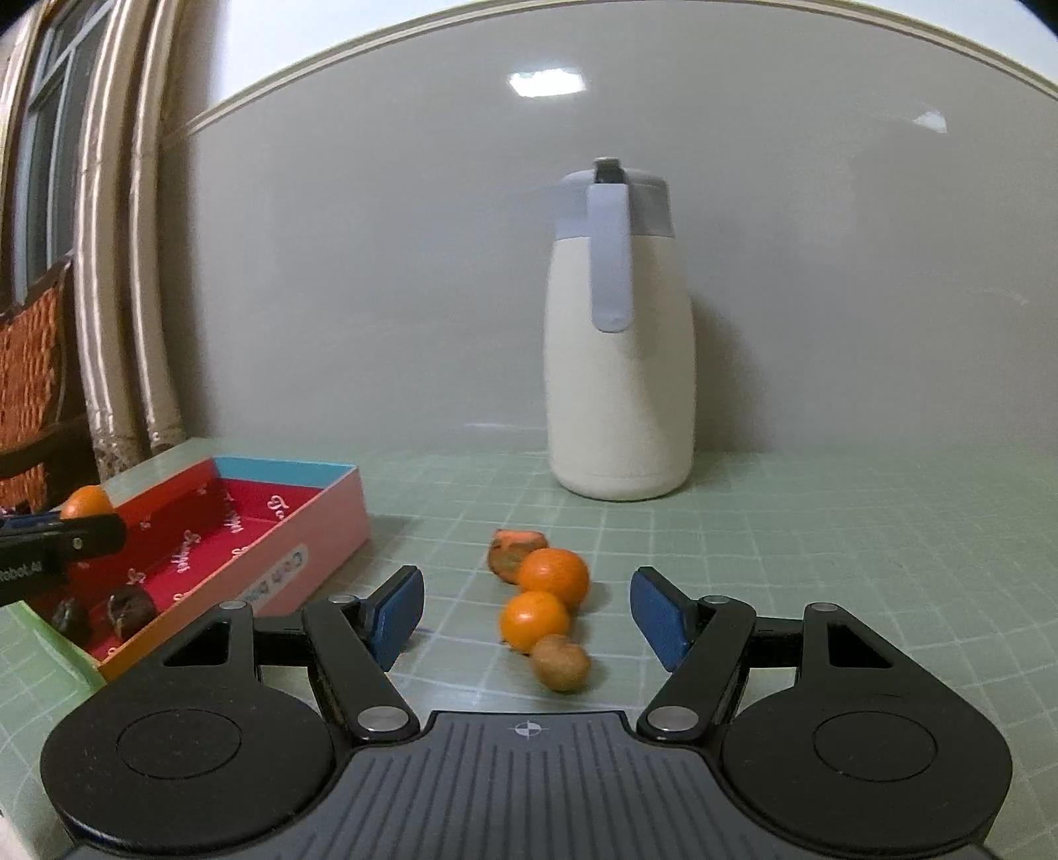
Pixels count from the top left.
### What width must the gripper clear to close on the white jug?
I'd estimate 119 millimeters.

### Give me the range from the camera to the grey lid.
Its depth is about 326 millimeters.

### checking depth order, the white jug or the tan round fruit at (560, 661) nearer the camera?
That would be the tan round fruit.

